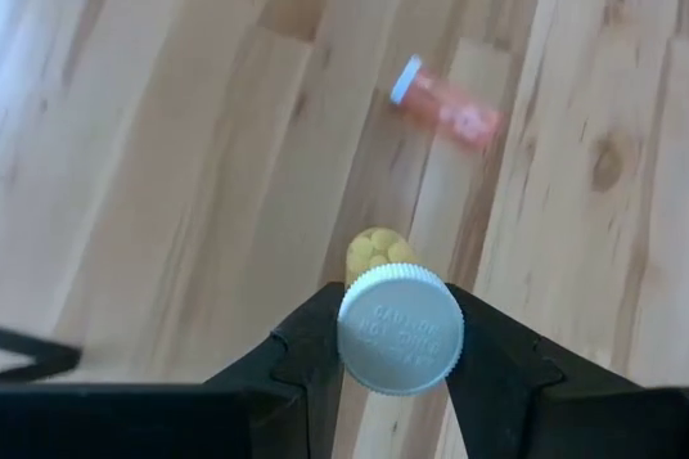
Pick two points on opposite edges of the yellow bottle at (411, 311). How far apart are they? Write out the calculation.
Physical size ≈ 2.4 cm
Endpoints: (338, 311), (460, 311)
Size in pixels = 460 - 338 = 122 px
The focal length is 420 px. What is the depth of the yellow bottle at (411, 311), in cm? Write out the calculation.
Distance = focal length · physical size / size in pixels = 420 · 2.4 / 122 = 8.3 cm
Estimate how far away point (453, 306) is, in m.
0.081
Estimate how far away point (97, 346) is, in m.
0.228
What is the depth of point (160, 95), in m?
0.251
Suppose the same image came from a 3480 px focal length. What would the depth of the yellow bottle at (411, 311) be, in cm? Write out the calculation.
Distance = focal length · physical size / size in pixels = 3480 · 2.4 / 122 = 68.5 cm
